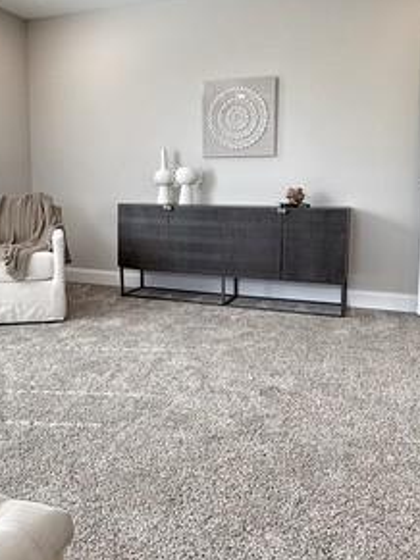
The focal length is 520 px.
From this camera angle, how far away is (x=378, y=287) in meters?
4.01

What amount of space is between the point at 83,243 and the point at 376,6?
312cm

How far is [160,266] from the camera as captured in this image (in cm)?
415

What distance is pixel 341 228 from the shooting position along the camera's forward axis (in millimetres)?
3656

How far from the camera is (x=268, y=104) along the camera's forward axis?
13.2 ft

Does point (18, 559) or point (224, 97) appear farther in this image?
point (224, 97)

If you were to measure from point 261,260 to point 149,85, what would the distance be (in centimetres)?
182

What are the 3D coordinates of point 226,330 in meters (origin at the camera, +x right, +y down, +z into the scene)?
(0.10, 0.30, 3.40)

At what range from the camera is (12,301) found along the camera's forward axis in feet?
11.3

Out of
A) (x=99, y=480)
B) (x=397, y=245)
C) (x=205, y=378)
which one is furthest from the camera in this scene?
(x=397, y=245)

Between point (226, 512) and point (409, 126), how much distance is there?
3134 millimetres

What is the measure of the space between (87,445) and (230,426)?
1.81 feet

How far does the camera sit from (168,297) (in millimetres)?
4272

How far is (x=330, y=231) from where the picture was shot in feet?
12.1

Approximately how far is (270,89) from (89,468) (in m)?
3.18

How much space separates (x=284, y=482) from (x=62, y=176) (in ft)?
12.5

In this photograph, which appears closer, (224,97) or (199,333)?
(199,333)

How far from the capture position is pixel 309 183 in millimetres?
4044

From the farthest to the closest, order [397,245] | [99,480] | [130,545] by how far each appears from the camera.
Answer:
[397,245] → [99,480] → [130,545]

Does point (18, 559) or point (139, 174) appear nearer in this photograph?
point (18, 559)

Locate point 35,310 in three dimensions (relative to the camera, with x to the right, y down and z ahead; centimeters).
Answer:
(-118, 19, 348)

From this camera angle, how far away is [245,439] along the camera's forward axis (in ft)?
6.56

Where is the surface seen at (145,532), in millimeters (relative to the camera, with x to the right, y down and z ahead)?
(-181, 682, 1482)
